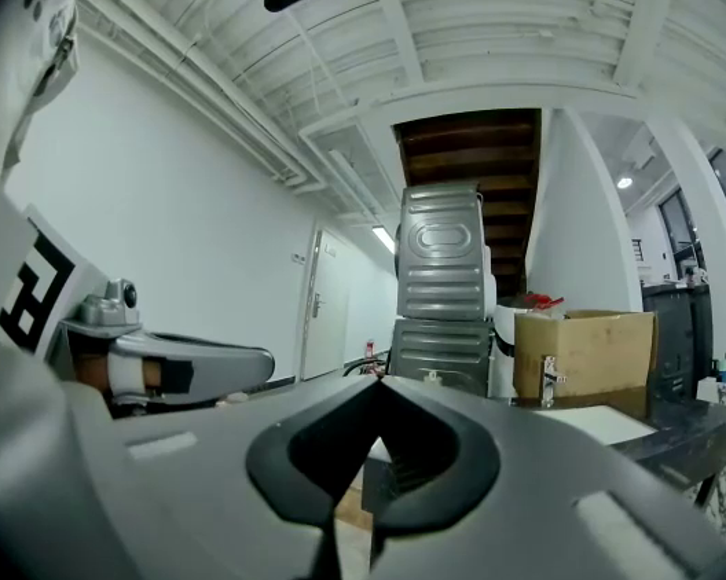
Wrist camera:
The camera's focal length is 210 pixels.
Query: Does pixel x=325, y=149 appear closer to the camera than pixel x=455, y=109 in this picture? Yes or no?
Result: No.
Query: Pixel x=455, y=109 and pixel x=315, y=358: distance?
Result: 2.97 metres.
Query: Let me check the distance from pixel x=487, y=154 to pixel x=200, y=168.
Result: 2.40 metres.
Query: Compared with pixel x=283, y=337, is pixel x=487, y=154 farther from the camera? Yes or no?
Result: No.
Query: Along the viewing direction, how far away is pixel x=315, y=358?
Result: 2.65 metres.
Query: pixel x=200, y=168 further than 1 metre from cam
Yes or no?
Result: Yes.
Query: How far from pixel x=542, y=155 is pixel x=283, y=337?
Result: 3.12 metres.
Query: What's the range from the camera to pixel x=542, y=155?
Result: 1.21 metres.
